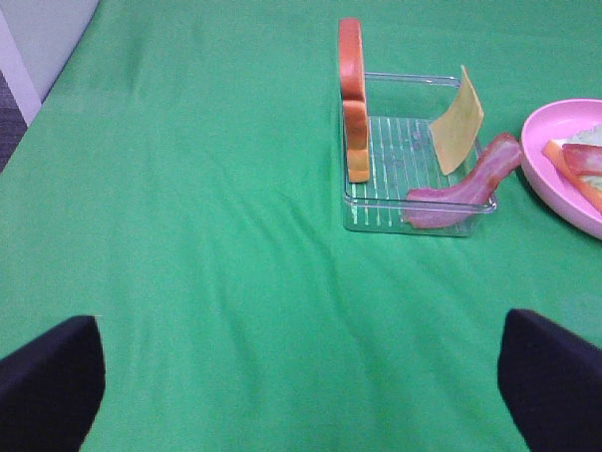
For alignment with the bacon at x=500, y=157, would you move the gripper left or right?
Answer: right
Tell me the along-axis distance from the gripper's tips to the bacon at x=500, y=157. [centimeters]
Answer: 31.6
